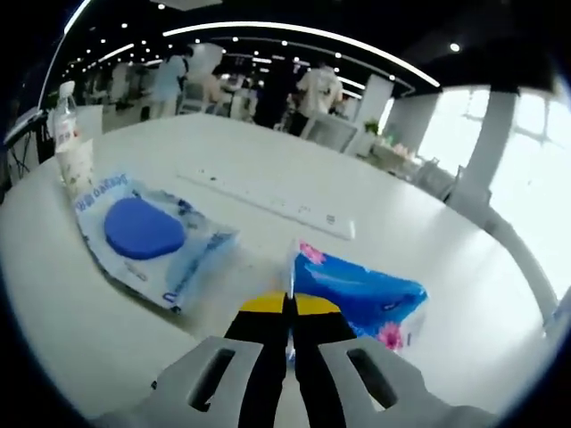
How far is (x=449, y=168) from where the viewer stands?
7.462ft

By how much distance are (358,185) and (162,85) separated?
9.224 ft

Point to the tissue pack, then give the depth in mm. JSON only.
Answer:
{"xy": [357, 299], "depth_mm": 114}

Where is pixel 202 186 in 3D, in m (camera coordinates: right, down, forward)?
(-0.130, -0.035, 0.260)

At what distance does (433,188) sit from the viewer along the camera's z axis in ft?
5.675

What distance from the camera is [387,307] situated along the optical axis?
120 millimetres

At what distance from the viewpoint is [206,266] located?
0.470 feet

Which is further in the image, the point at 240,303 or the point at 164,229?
the point at 164,229

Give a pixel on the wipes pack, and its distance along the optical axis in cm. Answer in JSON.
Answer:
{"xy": [147, 234], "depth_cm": 14.2}

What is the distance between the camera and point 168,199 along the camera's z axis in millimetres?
200

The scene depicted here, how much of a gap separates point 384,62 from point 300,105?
3.330 m

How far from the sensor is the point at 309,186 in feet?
1.194

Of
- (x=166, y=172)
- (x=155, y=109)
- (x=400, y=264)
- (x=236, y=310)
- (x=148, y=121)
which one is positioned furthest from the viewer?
(x=155, y=109)

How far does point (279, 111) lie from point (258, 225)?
88.99 inches

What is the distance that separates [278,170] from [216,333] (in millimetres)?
331

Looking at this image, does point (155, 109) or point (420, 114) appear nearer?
point (155, 109)

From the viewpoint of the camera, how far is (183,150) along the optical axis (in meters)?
0.357

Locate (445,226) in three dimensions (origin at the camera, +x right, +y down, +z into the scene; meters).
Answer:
(0.506, 0.052, 0.456)

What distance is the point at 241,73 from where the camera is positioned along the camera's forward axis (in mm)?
2515
